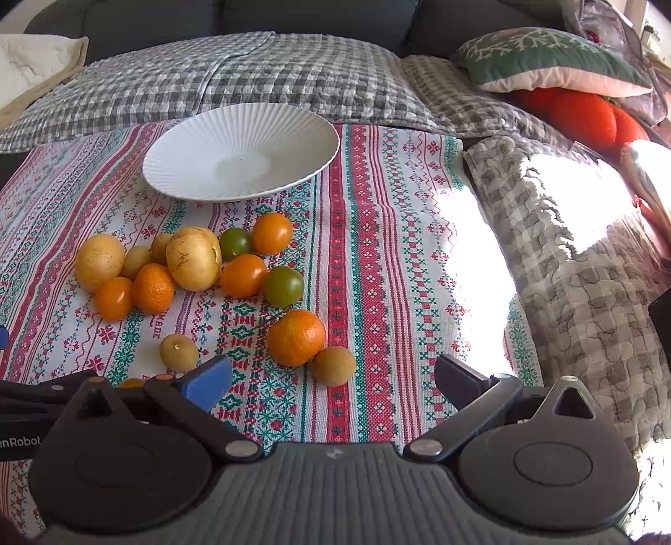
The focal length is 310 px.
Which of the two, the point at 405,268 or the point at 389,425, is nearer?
the point at 389,425

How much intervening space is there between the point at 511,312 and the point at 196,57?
26.06 inches

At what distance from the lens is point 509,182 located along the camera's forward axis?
31.0 centimetres

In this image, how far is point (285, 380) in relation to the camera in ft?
0.636

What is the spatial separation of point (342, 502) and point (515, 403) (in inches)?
2.38

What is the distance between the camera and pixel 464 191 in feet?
1.079

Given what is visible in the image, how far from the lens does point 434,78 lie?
52.9cm

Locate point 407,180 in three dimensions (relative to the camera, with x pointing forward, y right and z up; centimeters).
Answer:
(33.0, 8.3, 11.6)

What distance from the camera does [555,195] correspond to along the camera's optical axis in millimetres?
267

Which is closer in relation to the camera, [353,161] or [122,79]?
[353,161]

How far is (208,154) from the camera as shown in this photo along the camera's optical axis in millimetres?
324

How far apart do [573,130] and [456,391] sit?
1.825 feet

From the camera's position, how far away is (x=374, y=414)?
18.4cm

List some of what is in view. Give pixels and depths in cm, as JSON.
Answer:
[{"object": "brown longan", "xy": [333, 366], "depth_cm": 18.5}, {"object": "mandarin", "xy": [295, 337], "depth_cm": 18.4}, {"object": "plate", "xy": [184, 184], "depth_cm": 27.1}]

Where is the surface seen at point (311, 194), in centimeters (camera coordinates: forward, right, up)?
(30.6, -2.2, 9.1)

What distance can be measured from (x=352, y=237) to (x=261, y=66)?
14.46 inches

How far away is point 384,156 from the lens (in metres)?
0.358

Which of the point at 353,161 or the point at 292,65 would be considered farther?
the point at 292,65
